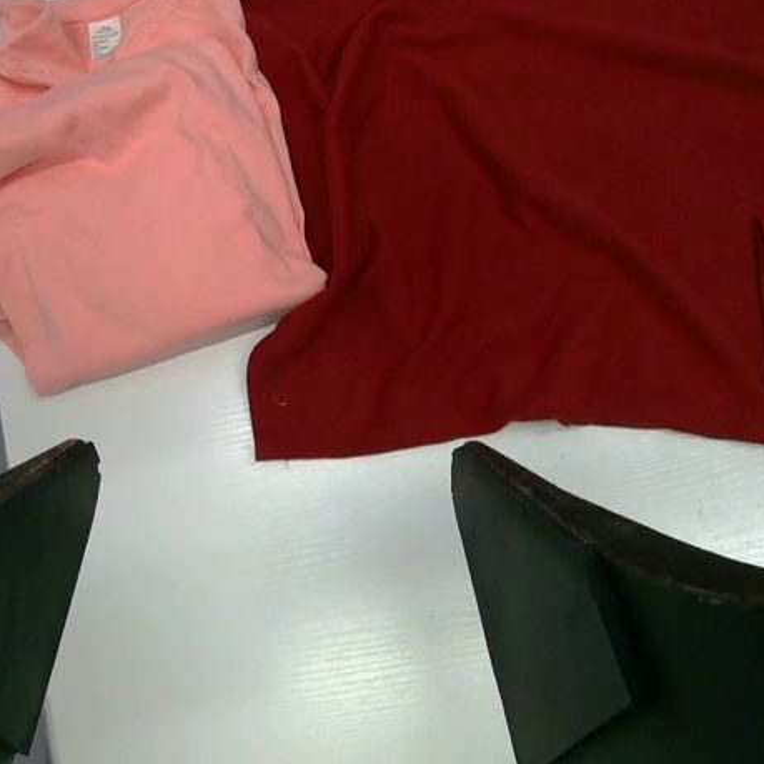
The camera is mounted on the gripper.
do the fingertips undershoot the white care label when the gripper goes 0.8 m forward?
=> no
Based on the image, should the gripper go right or left to steer clear of the pink cloth at [119, 212]?
=> right
Toward the pink cloth at [119, 212], how far does the white care label at [104, 34] need to go in each camera direction: left/right, up/down, forward/back?
=> right by 0.026 m, down by 0.145 m, back by 0.054 m
